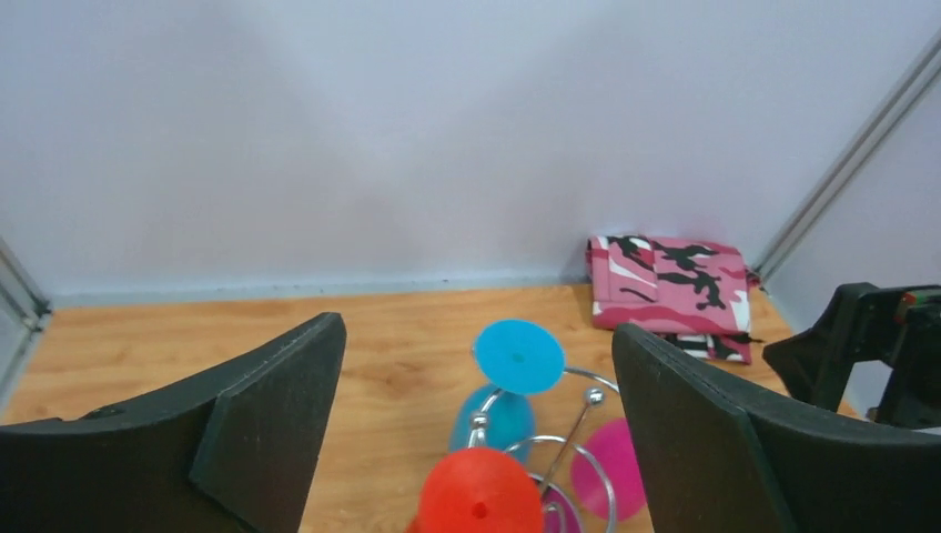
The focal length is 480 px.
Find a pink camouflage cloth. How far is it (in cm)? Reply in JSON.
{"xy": [671, 283], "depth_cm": 73.3}
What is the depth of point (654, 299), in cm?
72.4
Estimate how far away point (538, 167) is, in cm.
65.9
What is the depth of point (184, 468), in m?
0.072
